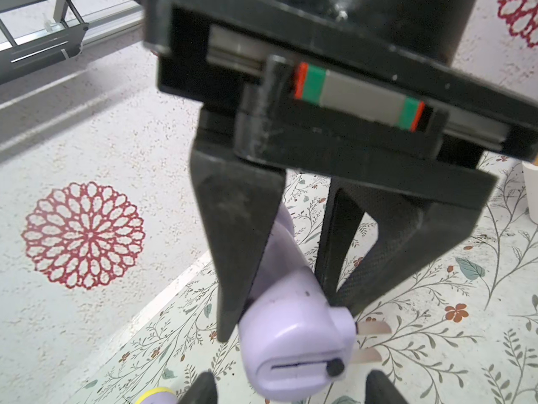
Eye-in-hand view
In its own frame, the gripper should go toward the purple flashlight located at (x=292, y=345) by 0.0 inches to the left and 0.7 inches up.
